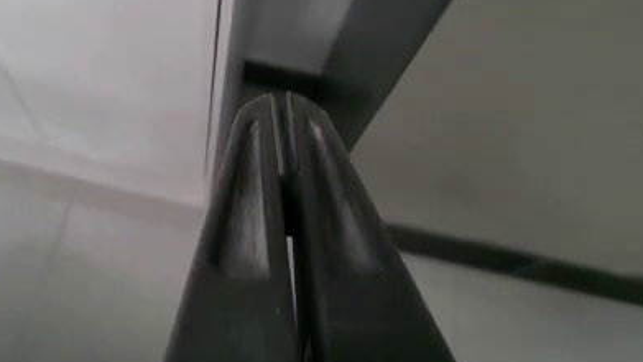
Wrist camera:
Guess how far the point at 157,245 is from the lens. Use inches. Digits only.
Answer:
38.9
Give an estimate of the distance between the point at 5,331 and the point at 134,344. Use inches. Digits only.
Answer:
9.1
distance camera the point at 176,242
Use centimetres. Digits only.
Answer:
99.4
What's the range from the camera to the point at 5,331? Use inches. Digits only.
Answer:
35.2
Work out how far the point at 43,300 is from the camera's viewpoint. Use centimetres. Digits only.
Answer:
92.4
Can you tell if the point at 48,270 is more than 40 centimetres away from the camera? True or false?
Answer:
True
